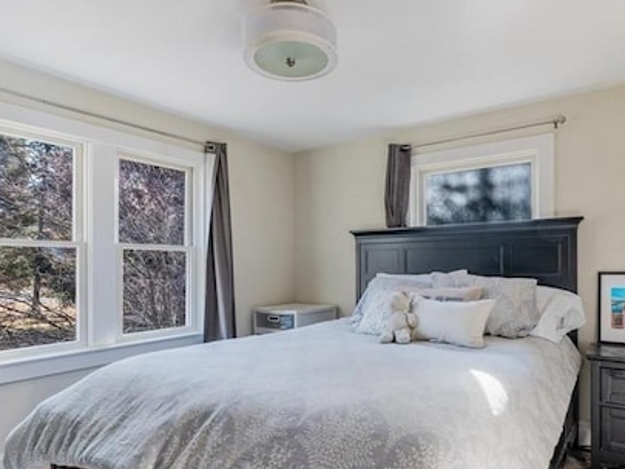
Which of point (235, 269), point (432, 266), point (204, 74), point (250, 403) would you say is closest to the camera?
point (250, 403)

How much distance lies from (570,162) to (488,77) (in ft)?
2.83

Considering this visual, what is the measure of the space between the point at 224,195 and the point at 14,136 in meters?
1.45

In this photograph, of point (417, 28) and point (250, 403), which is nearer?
point (250, 403)

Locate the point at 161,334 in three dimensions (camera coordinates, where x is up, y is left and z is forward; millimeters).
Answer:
(-794, 1167, 3621)

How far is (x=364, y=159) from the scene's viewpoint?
13.8 ft

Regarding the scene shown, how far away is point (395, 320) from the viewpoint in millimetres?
2477

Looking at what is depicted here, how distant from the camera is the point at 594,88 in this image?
9.41ft

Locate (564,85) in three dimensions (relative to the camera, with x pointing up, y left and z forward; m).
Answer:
(0.99, -1.68, 2.86)

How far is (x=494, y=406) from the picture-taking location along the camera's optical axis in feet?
4.57

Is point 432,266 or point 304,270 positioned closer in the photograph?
point 432,266

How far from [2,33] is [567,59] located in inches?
121

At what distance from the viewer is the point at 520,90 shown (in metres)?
2.98

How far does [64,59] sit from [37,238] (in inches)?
44.1

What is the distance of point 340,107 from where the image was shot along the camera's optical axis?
344cm

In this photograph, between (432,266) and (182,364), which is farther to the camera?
(432,266)

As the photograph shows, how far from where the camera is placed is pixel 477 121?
3.48 meters

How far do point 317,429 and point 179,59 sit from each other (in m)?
2.31

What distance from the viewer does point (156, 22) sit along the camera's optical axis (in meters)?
2.38

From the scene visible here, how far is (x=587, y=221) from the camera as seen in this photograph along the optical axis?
113 inches

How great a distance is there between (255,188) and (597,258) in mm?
2981

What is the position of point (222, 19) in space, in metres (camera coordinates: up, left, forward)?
(1.04, 0.42, 2.31)

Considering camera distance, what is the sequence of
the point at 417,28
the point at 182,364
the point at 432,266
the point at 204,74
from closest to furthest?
the point at 182,364
the point at 417,28
the point at 204,74
the point at 432,266
